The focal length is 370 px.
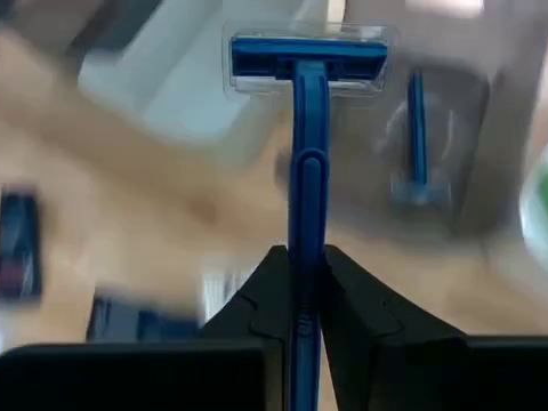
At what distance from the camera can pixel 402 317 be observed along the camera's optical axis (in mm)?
66

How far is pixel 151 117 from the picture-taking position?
14.01 inches

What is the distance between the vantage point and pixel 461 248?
0.277 meters

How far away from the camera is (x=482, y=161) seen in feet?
0.963

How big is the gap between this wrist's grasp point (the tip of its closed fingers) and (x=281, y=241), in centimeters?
19.1

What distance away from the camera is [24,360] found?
35 millimetres

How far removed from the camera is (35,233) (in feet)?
1.075

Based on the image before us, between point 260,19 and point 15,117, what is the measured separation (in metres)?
0.272

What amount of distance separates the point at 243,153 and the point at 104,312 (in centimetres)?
17.4

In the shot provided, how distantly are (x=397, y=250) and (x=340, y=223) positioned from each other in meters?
0.048

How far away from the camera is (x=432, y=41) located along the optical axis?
321mm

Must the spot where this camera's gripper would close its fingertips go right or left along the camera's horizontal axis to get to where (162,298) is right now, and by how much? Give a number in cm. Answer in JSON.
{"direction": "left", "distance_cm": 10.0}

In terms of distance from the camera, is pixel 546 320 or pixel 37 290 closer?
pixel 546 320

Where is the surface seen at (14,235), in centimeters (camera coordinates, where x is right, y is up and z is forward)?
(-22.4, -2.6, 32.0)

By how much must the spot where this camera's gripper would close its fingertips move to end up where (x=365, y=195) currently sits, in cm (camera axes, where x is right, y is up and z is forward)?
(6.3, 2.6, 19.1)

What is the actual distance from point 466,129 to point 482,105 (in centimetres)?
2.7

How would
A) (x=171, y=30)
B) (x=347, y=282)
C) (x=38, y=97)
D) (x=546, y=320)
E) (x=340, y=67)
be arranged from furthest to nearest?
1. (x=38, y=97)
2. (x=171, y=30)
3. (x=546, y=320)
4. (x=340, y=67)
5. (x=347, y=282)

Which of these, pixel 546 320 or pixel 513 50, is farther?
pixel 513 50

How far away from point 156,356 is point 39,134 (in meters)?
0.412

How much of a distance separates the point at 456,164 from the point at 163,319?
0.861 feet

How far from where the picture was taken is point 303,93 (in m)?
0.099

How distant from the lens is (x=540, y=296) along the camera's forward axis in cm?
25.8

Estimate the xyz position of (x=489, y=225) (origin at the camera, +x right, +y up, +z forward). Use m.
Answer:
(0.162, -0.015, 0.277)

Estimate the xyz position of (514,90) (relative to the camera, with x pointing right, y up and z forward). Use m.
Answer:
(0.201, 0.096, 0.307)

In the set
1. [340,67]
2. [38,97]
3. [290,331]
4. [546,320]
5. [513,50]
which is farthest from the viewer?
[38,97]

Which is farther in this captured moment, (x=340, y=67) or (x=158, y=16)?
(x=158, y=16)

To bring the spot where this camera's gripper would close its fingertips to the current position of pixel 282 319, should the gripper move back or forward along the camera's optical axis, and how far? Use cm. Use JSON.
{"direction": "back", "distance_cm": 4.3}
